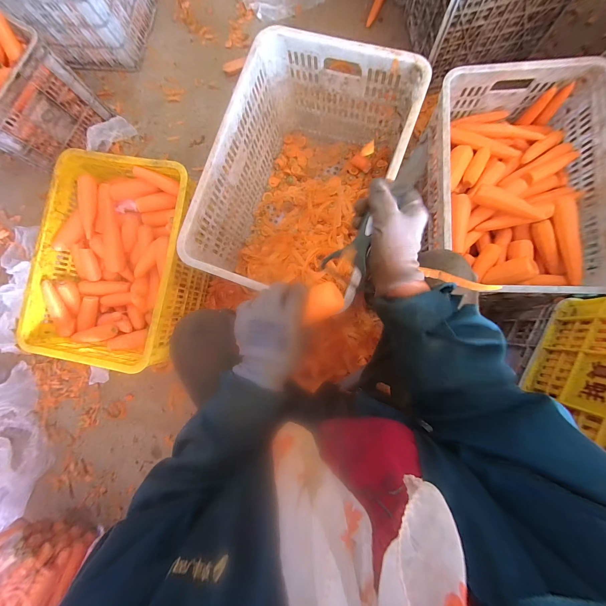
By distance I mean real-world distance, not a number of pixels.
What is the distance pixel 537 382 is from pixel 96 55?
1.915 meters

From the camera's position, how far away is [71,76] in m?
0.916

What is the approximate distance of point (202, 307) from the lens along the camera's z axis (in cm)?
87.4

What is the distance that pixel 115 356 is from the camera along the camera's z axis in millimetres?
682

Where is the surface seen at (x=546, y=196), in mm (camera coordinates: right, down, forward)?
(604, -265, 640)

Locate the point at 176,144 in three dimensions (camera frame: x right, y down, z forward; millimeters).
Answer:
(-498, -622, 1013)

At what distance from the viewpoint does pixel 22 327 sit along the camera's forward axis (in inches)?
26.44

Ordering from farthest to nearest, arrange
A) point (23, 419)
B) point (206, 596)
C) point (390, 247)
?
point (23, 419), point (390, 247), point (206, 596)

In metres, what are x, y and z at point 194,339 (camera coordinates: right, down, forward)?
(-0.183, 0.061, 0.435)

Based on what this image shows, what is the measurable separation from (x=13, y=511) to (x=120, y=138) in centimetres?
145.6

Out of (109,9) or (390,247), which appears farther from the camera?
(109,9)

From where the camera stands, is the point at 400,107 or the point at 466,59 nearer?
the point at 400,107

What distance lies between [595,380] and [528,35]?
3.568 feet

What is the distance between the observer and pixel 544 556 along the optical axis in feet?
0.499

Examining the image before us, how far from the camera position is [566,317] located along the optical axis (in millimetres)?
528

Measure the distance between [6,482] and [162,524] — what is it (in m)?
1.303

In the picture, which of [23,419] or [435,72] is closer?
[435,72]

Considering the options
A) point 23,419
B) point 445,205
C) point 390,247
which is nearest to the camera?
point 390,247

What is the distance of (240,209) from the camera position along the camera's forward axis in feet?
2.699

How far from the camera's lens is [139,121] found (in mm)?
1077

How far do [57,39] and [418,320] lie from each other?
172.9 cm

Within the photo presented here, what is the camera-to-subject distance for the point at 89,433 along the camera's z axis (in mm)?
972

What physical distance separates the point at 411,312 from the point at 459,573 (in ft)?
0.659
